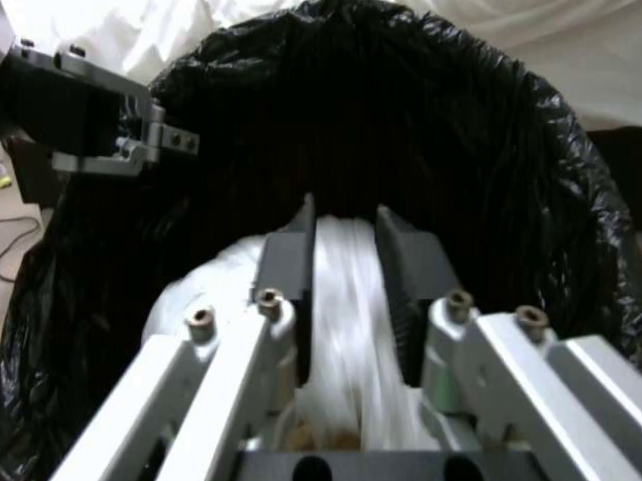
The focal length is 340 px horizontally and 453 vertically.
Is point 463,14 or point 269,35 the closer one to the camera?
point 269,35

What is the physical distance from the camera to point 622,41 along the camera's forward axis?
47.3cm

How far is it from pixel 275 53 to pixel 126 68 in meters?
0.521

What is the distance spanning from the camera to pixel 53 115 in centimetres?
14.1

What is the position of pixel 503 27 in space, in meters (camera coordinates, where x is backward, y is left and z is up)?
(-0.478, -0.266, 0.233)

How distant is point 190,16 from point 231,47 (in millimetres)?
452

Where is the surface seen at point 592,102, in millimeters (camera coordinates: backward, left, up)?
(-502, -417, 159)

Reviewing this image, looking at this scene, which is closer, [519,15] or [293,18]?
[293,18]

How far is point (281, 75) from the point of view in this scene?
0.200 metres

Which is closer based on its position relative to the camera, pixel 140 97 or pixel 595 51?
pixel 140 97

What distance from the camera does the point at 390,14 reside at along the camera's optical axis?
183mm

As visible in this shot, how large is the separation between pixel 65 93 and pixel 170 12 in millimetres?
518

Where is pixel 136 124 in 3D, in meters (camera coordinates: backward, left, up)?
(-0.181, 0.101, 0.048)

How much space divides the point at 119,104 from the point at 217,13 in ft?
1.528

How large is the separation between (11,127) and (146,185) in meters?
0.064

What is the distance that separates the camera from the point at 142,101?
180mm

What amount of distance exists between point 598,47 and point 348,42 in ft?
1.642

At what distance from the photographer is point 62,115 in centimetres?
14.2

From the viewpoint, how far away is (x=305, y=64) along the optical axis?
199mm

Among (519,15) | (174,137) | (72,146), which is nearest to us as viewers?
(72,146)

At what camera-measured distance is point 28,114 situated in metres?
0.138

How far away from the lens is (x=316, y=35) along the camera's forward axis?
0.192 metres

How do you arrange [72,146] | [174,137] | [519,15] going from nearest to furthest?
1. [72,146]
2. [174,137]
3. [519,15]
